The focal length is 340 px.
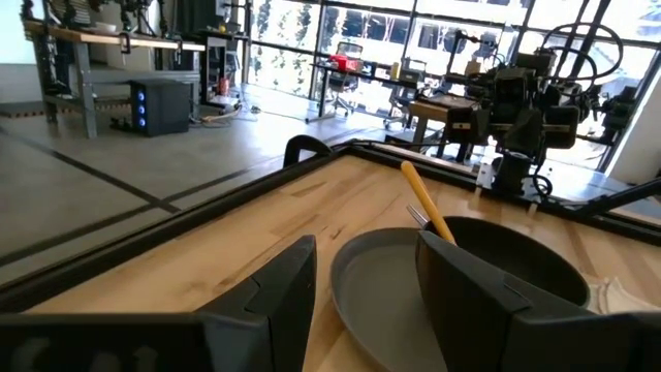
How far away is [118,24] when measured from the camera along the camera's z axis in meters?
2.880

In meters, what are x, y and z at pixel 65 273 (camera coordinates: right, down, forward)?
(-0.241, 0.075, 0.297)

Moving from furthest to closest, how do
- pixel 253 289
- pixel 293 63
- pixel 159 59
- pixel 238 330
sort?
pixel 293 63 > pixel 159 59 > pixel 253 289 > pixel 238 330

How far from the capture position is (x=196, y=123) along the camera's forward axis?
3768mm

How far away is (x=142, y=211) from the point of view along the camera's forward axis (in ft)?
6.767

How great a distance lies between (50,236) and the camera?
1711 millimetres

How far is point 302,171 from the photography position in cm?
63.9

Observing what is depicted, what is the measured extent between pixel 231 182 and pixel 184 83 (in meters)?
1.357

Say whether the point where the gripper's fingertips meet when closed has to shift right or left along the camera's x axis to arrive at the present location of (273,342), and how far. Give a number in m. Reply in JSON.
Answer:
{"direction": "left", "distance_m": 0.021}

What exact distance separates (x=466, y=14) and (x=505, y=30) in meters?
0.483

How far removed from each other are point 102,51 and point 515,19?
4.287 m

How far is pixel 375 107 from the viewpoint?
4.395m

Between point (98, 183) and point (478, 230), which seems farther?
point (98, 183)

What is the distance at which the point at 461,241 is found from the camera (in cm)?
38.0

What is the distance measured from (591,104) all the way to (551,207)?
295 millimetres

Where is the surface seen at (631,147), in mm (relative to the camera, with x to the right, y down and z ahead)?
(3154, -450, 3506)

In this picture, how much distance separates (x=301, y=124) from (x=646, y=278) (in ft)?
13.790

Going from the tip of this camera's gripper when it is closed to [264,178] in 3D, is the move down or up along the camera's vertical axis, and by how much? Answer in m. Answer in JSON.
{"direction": "up", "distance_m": 0.038}

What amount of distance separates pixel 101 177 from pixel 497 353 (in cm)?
288.1

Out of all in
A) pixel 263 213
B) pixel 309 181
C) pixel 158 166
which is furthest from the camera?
pixel 158 166

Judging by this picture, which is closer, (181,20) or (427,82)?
(181,20)

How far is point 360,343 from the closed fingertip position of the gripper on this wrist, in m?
0.199

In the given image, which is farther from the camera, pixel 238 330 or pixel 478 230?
pixel 478 230

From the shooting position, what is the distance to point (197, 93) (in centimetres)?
383.2

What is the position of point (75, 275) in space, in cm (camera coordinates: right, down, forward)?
(-23.6, 7.8, 30.3)

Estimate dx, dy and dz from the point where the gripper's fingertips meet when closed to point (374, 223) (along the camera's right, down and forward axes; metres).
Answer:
(0.051, 0.032, 0.399)

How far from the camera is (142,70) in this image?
3168 millimetres
